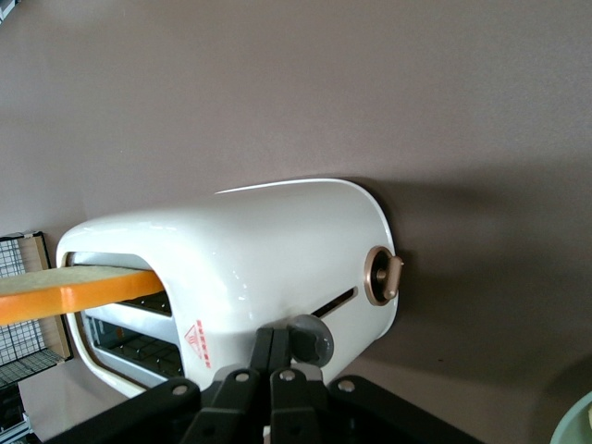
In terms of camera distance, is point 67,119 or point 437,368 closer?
point 437,368

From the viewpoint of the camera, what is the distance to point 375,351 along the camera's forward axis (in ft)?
0.985

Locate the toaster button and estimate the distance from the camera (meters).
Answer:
(312,340), 0.156 meters

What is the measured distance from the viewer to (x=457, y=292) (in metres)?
0.250

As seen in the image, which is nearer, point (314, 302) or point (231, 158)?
point (314, 302)

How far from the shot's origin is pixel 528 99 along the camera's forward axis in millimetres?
205

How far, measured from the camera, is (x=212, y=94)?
1.204 ft

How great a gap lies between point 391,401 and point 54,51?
2.374 feet

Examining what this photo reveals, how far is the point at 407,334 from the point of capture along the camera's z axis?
0.279 metres

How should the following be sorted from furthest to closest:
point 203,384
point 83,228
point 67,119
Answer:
point 67,119 > point 83,228 > point 203,384

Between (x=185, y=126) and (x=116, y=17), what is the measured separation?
19.5 cm

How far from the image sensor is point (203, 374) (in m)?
0.171

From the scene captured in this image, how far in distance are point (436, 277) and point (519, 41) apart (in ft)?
0.513

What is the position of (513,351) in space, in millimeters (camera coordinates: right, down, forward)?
(141, 86, 234)

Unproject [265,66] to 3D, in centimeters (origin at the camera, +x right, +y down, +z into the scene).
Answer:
(-3.1, -14.0, 31.8)

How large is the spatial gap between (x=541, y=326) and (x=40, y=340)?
998 mm

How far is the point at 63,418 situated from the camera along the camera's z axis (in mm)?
960

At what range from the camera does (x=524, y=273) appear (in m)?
0.222
